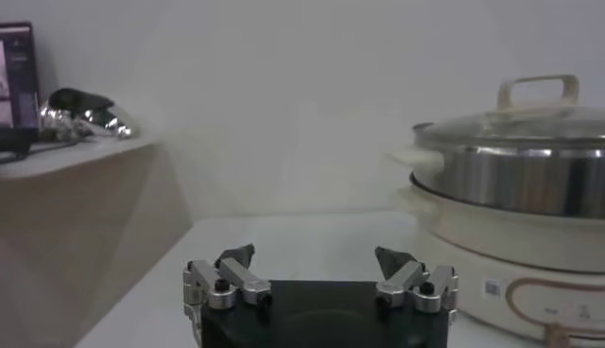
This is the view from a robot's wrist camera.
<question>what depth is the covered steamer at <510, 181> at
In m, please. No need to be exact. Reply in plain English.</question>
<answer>Along the camera's viewing axis, the covered steamer at <510, 181> is 0.30 meters out.</answer>
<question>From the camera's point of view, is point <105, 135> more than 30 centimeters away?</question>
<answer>Yes</answer>
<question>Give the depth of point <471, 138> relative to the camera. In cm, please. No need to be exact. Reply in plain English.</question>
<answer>Point <471, 138> appears at a camera distance of 33 centimeters.</answer>
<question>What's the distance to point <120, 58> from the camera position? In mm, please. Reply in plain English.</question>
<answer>Point <120, 58> has a depth from the camera of 702 millimeters.</answer>
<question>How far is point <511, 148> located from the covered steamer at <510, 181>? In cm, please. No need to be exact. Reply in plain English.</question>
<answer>A straight line from point <511, 148> to the covered steamer at <510, 181> would be 3 centimeters long.</answer>
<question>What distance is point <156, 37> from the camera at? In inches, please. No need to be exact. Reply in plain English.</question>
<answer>Relative to the camera, point <156, 37> sits at a depth of 27 inches.</answer>
